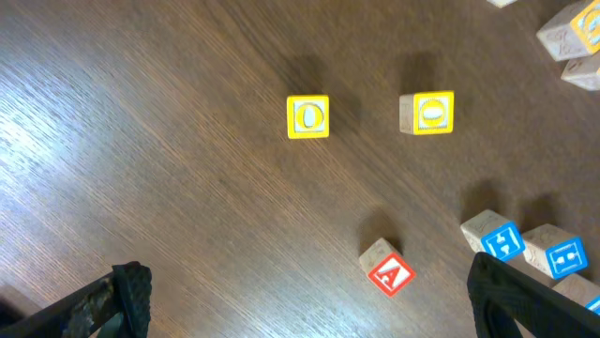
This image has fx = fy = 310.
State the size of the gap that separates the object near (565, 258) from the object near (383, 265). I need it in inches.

4 inches

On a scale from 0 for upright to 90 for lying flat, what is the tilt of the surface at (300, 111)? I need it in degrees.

86°

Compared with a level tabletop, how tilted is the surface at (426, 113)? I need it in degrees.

1°

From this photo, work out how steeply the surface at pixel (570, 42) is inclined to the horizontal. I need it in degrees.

90°

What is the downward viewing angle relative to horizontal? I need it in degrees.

79°

